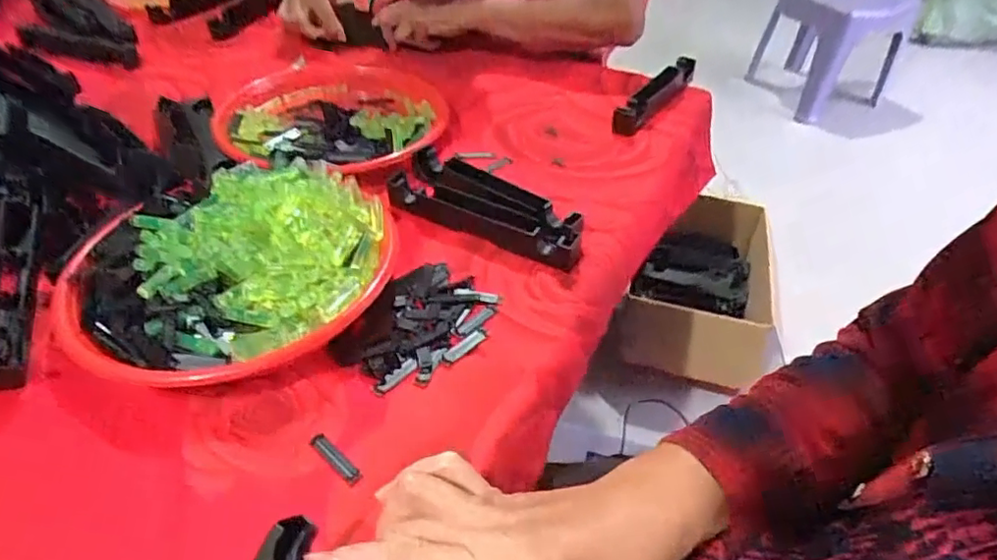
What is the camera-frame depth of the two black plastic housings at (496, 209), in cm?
55.7
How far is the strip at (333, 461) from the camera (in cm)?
38.5
